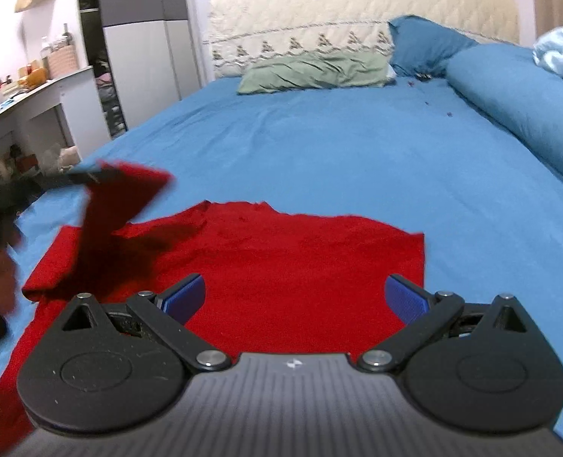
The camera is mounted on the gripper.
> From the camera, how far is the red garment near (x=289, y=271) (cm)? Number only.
29.3
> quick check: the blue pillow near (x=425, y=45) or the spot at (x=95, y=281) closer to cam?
spot at (x=95, y=281)
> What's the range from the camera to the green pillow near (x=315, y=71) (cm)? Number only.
99.5
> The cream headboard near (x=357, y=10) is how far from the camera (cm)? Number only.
106.3
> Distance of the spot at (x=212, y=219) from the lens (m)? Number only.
0.397
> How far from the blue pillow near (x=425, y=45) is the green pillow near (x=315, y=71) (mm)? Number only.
570
